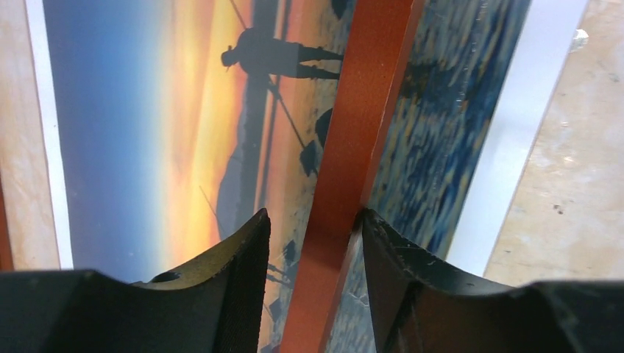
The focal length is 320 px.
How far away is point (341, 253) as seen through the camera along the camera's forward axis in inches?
5.49

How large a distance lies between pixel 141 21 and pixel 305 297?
173 mm

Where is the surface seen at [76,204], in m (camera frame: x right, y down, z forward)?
(-0.186, 0.021, 0.242)

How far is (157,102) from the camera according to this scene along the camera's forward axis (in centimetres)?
18.6

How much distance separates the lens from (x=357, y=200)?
0.428ft

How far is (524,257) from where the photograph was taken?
0.136 meters

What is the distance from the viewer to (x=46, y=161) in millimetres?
246

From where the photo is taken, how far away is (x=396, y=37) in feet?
0.365

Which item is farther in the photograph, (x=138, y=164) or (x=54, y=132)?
(x=54, y=132)

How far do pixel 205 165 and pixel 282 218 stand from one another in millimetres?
55

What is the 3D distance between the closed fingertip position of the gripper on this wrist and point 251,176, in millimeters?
48

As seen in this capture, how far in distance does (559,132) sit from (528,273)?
6.1 cm

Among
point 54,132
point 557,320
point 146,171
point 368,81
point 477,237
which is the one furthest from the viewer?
point 54,132

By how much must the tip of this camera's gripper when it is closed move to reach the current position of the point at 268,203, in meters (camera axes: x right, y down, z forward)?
(-0.027, -0.005, 0.025)

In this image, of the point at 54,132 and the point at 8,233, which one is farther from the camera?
the point at 8,233

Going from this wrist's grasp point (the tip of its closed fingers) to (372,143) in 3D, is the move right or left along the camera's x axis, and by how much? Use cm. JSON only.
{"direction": "right", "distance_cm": 2.1}

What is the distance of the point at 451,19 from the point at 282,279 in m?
0.154

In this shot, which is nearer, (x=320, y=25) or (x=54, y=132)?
(x=320, y=25)

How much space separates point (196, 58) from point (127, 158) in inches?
3.46

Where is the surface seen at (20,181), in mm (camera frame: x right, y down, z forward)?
(-253, 4, 268)

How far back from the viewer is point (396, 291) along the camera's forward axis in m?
0.085

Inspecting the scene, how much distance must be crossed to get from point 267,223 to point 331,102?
62 millimetres

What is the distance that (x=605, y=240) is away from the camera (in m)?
0.123

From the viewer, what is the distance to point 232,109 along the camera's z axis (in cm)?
16.8

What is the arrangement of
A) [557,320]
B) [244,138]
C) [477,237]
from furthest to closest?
[244,138]
[477,237]
[557,320]

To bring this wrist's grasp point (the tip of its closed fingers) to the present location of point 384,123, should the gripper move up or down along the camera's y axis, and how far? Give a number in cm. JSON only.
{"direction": "up", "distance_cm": 4.0}

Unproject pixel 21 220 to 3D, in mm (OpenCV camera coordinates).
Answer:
(-267, 40, 284)
